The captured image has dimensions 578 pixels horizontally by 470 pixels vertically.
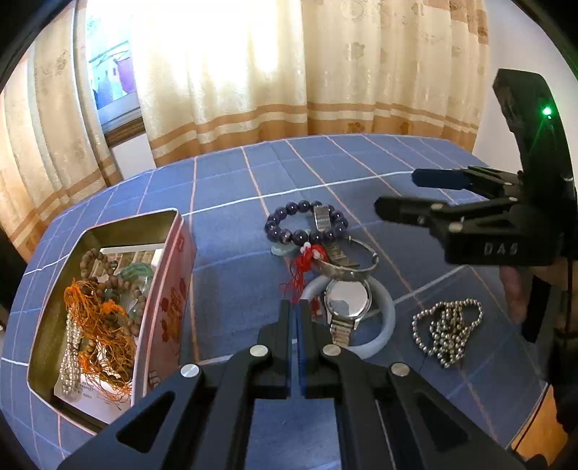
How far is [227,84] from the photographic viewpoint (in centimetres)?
52.5

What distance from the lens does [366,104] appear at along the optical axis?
685 mm

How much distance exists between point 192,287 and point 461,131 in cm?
152.0

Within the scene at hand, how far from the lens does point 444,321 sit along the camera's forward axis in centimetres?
14.0

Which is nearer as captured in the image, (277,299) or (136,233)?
(277,299)

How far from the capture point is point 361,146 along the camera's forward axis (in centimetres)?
39.4

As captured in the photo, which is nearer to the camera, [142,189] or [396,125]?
[142,189]

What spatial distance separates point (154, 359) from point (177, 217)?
0.122m

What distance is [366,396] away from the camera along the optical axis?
0.052 meters

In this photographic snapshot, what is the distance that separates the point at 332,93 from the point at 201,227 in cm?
72.9

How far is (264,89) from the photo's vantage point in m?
0.623

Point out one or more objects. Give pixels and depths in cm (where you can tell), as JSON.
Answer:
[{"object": "dark bead bracelet", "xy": [307, 226]}, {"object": "silver bangle", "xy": [356, 259]}, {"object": "bead chain", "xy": [446, 331]}, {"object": "pale jade bangle", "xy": [385, 322]}, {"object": "open pink tin", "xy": [173, 275], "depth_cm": 15.8}, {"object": "red tassel", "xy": [302, 269], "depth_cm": 17.2}]

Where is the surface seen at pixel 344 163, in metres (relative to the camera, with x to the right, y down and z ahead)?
(0.089, -0.142, 0.341)

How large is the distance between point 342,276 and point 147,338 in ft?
0.461

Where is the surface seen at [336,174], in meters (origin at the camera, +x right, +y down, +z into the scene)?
(0.067, -0.111, 0.312)

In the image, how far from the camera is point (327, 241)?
0.659 ft

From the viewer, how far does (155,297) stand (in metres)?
0.127

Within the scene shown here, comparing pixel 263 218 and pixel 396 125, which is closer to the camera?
pixel 263 218
